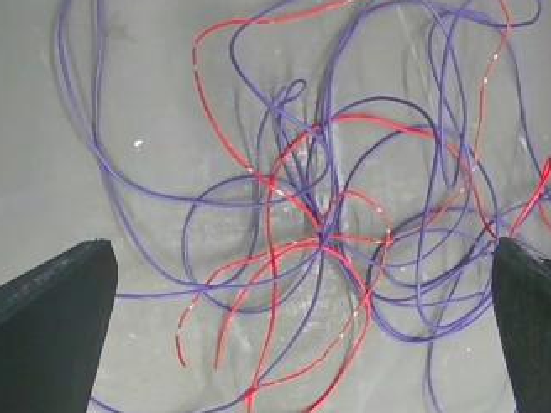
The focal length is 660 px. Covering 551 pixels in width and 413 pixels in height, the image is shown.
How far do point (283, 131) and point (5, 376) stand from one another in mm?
263

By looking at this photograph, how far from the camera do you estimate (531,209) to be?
1.351 ft

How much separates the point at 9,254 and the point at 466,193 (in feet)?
0.841

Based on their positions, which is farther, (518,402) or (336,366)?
(336,366)

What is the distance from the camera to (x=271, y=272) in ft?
1.179

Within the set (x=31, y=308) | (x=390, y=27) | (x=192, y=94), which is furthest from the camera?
(x=390, y=27)

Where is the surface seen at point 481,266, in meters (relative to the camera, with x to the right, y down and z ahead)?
(0.127, 0.037, 0.405)

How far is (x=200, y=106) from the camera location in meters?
0.335

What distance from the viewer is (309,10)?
34.7 centimetres

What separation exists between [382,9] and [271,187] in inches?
4.64

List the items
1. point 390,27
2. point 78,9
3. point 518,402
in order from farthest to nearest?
point 390,27 > point 78,9 > point 518,402

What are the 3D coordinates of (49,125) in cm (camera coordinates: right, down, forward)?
(-10.7, -3.9, 31.3)

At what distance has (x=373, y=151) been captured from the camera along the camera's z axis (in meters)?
0.371

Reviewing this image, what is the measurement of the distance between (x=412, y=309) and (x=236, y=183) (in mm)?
134

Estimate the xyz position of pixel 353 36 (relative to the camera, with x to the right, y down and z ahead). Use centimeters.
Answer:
(4.3, -9.4, 35.7)

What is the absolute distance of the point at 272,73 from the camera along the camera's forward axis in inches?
13.59

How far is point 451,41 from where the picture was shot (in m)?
0.377

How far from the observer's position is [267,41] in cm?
34.2

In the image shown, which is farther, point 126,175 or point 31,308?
point 126,175

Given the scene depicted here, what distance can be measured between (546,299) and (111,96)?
25.2cm

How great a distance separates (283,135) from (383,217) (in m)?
0.078

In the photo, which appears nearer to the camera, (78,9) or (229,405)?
(78,9)

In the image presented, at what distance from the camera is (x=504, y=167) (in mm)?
401
